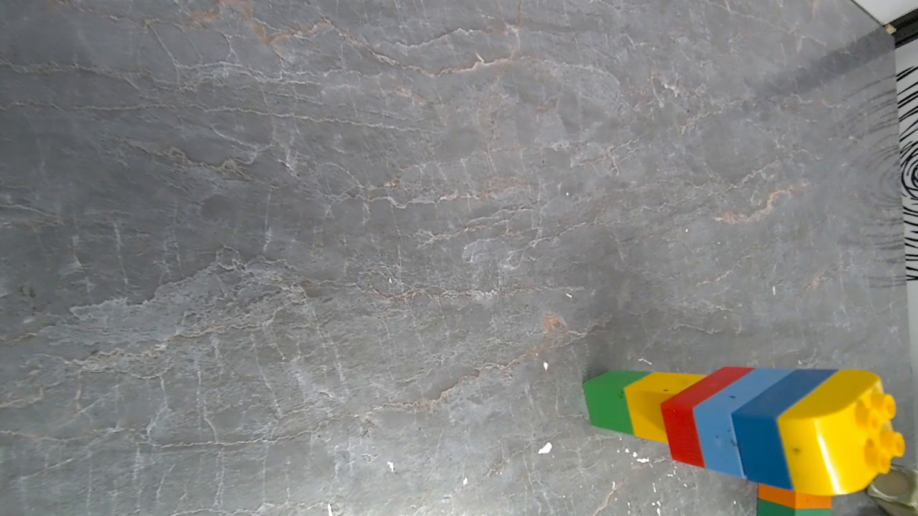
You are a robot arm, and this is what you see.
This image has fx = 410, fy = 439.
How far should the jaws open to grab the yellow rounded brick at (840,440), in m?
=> The yellow rounded brick at (840,440) has a width of 0.049 metres.
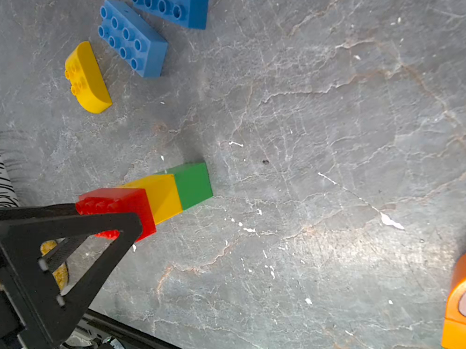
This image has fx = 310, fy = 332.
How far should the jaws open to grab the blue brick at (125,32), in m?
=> The blue brick at (125,32) has a width of 0.035 metres.
